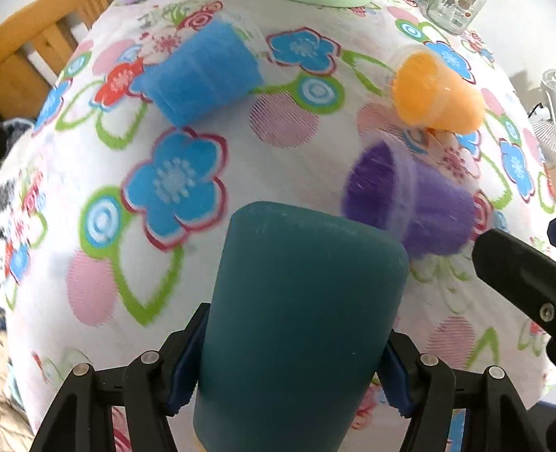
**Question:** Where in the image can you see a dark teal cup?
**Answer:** (298, 324)

